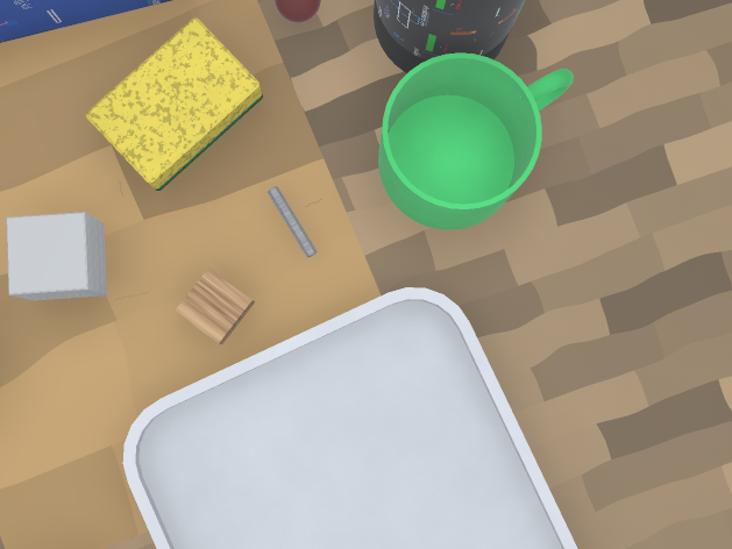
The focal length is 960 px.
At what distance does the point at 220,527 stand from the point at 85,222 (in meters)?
0.20

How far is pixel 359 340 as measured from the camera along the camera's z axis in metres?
0.59

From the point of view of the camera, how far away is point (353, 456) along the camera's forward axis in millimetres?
585

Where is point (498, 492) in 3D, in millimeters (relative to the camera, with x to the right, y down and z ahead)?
(81, 133, 584)

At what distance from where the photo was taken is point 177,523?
22.81 inches

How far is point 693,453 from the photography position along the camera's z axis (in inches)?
23.32

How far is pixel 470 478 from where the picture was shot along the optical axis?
585 millimetres

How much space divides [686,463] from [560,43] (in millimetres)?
277

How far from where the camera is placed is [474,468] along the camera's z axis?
0.59m

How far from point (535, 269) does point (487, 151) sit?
0.08m

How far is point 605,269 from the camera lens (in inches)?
23.74

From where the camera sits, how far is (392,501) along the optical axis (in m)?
0.58

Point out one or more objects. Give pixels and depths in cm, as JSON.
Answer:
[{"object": "sponge", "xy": [176, 104], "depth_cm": 58.0}, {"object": "mug", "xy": [462, 137], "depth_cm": 60.6}, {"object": "block", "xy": [56, 256], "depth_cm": 55.2}]

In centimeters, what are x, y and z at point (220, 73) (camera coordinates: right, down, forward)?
(-8.8, -12.2, 58.2)
